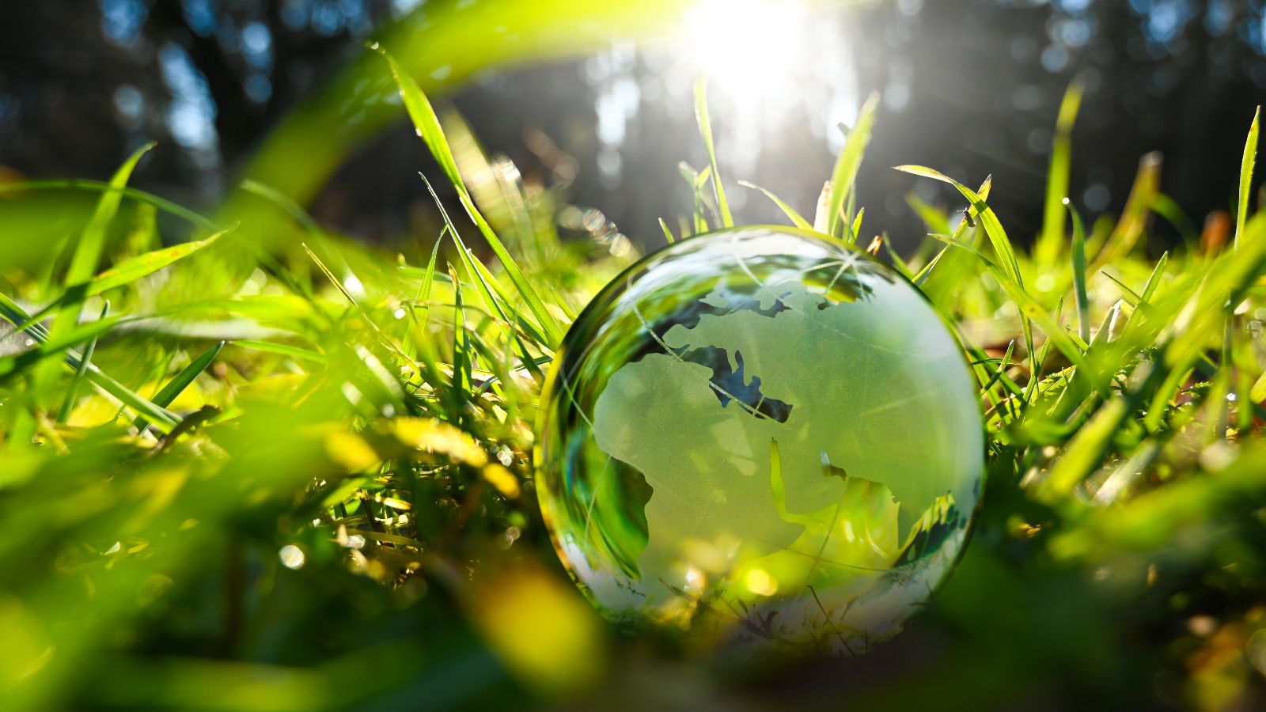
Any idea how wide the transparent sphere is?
53 mm.
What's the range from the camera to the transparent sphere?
110 mm.
